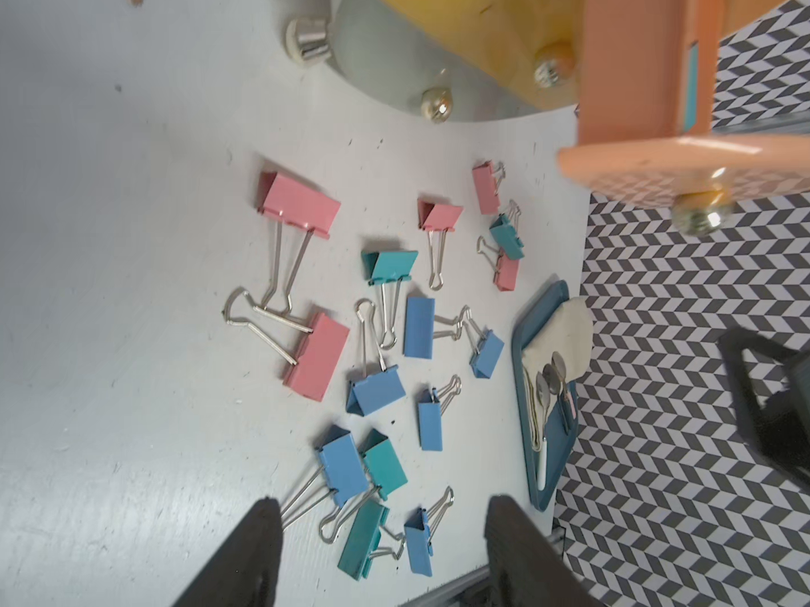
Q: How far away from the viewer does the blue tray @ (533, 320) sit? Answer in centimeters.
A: ~58.3 centimeters
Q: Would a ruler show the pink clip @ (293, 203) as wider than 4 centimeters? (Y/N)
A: N
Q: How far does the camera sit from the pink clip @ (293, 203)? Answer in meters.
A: ~0.242 meters
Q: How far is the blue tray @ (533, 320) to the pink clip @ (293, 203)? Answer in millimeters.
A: ~467 millimeters
